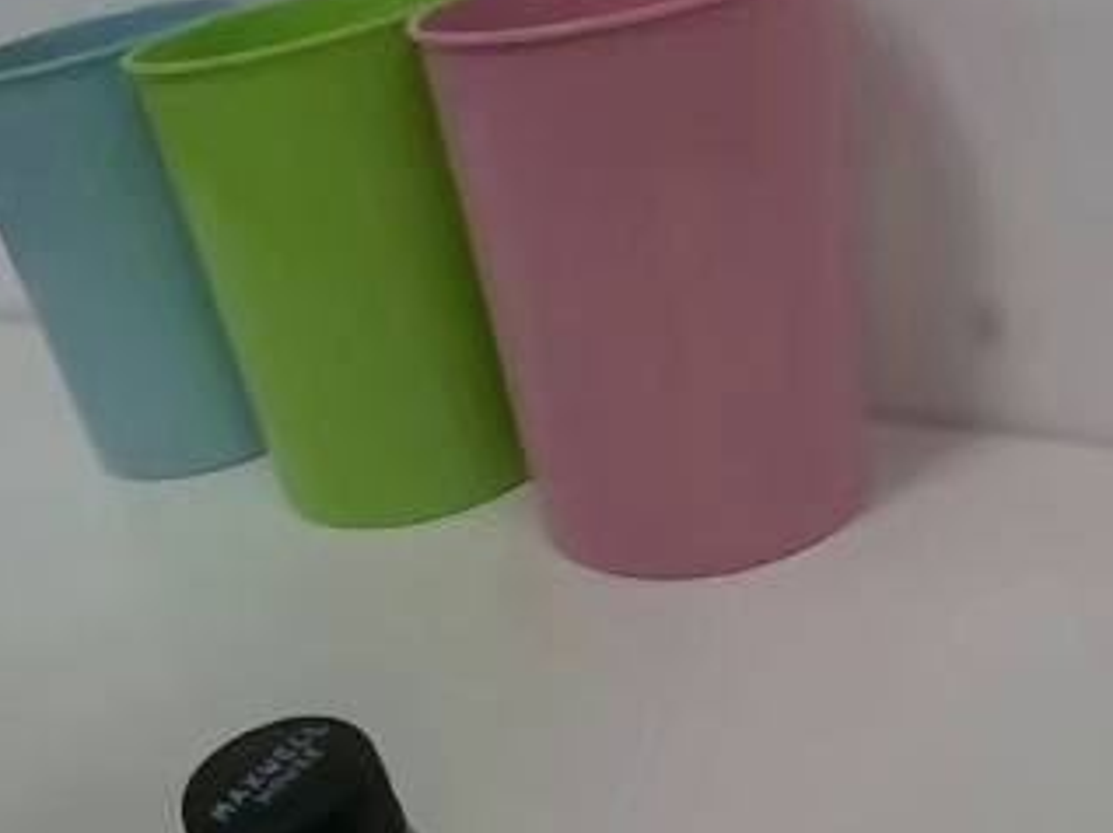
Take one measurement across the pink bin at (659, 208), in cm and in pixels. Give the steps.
True size ≈ 14.2 cm
Edge pixels: (492, 305), (852, 215)
Size in pixels = √((852 - 492)² + (305 - 215)²) = 371 px
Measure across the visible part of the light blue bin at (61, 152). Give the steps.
True size ≈ 25.8 cm
Edge pixels: (76, 21), (120, 474)
Size in pixels = √((120 - 76)² + (474 - 21)²) = 455 px
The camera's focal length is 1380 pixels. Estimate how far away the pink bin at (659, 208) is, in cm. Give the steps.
Depth = focal length × true size / size in pixels = 1380 × 14.2 / 371 = 52.8 cm
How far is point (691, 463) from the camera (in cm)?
54.2
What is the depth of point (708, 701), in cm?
49.8
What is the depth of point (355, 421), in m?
0.633
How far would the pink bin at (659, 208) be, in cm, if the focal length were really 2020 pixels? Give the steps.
Depth = focal length × true size / size in pixels = 2020 × 14.2 / 371 = 77.3 cm
